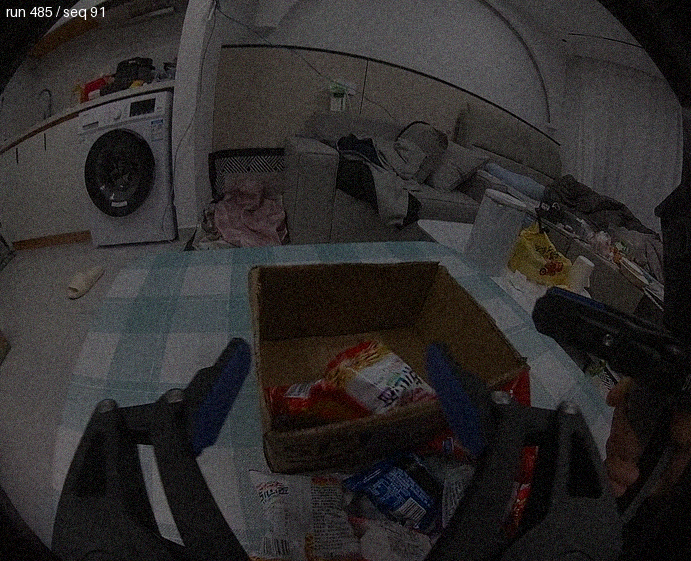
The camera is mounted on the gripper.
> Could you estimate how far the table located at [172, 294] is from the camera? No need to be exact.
392 mm.
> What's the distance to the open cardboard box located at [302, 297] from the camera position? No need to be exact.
302 mm.
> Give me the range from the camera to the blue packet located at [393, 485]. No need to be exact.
168 mm.
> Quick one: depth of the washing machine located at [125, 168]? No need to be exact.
1212 mm.
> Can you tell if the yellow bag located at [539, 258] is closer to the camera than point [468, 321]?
No.
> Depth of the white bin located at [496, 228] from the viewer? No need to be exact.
734 mm.
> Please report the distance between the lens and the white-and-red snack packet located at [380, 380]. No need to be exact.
186 mm.
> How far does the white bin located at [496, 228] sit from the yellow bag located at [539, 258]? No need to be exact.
283 mm.
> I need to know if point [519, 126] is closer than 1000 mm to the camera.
No.
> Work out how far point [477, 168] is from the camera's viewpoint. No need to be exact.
1911 mm.
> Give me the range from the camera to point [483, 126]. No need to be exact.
2316 mm.
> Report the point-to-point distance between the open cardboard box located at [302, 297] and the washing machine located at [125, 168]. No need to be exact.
1760 mm.
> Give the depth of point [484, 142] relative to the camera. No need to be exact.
2396 mm.
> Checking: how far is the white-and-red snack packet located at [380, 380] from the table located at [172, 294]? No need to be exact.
381 mm.
